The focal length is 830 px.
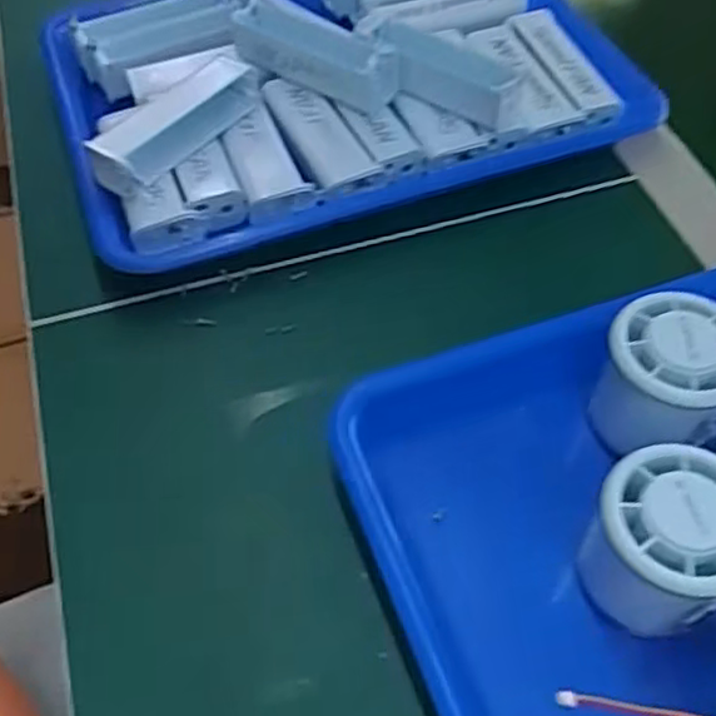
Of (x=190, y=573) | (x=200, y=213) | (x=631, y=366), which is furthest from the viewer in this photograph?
(x=200, y=213)

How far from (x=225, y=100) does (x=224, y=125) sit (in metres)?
0.014

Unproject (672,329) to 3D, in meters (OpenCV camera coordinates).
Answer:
(0.131, -0.012, 0.347)

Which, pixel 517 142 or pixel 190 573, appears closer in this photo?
pixel 190 573

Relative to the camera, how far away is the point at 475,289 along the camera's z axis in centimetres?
48.6

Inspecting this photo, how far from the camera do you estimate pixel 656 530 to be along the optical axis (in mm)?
294

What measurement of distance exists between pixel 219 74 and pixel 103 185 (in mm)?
91

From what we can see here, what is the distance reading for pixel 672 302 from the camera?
0.355 m

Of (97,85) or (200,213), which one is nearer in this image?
(200,213)

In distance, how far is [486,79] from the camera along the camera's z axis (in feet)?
1.535

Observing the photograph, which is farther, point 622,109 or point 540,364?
point 622,109

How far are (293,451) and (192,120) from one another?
0.195m

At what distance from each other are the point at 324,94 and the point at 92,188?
144 mm

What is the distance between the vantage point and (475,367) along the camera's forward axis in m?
0.384

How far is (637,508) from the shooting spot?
299 millimetres

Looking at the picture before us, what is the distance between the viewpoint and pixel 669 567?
0.289m

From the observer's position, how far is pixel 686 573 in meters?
0.286

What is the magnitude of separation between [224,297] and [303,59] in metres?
0.154

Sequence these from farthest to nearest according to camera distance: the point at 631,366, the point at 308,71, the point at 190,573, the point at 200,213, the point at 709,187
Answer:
the point at 709,187, the point at 308,71, the point at 200,213, the point at 190,573, the point at 631,366

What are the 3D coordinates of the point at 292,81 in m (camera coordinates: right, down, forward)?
(-0.040, -0.166, 0.500)

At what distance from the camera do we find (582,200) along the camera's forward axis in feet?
1.599

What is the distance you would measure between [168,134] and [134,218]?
5.1 cm

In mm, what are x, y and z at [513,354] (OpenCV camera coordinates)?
(72, -1, 384)
